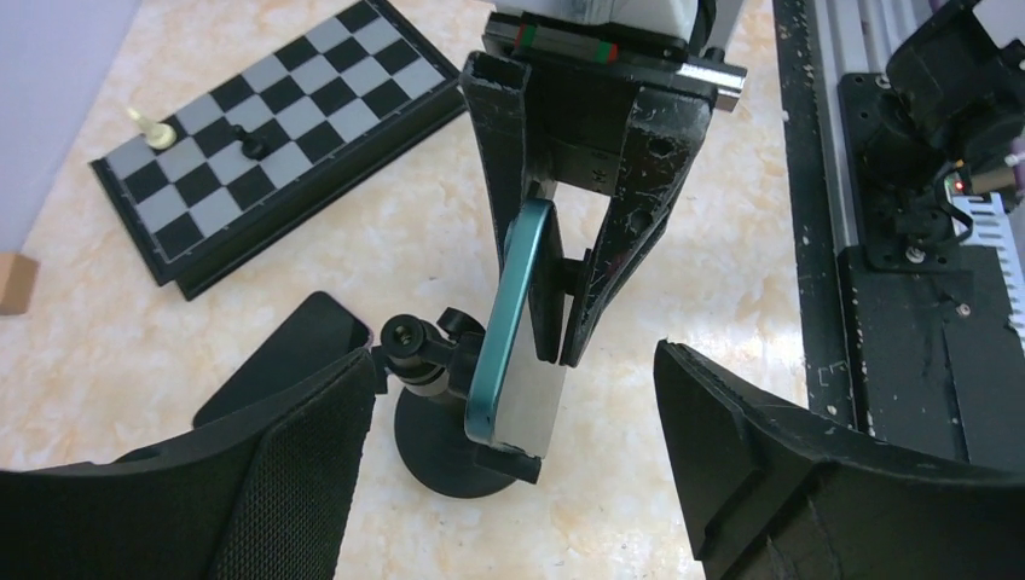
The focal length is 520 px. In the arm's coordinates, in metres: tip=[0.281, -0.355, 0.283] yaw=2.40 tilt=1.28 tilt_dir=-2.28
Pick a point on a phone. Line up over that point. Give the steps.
Phone: pixel (514, 338)
Going straight down, the gripper lands at: (562, 454)
Error right in the picture ~ 0.000 m
Error up in the picture ~ 0.001 m
Picture right, in the arm's axes = (cos(yaw), sin(yaw)) = (cos(2.40), sin(2.40)) = (-0.737, 0.675)
Picture up, in the arm's axes = (-sin(yaw), cos(yaw)) = (-0.675, -0.737)
Move = error right * picture right + error up * picture up = 0.000 * (-0.737, 0.675) + 0.001 * (-0.675, -0.737) = (-0.001, -0.001) m
Target = tip + move = (0.281, -0.355) + (-0.001, -0.001) = (0.280, -0.356) m
Length of the move = sqrt((-0.001)**2 + (-0.001)**2) = 0.001 m
Lined up before moving (within 0.02 m)? 0.001 < 0.02, so yes
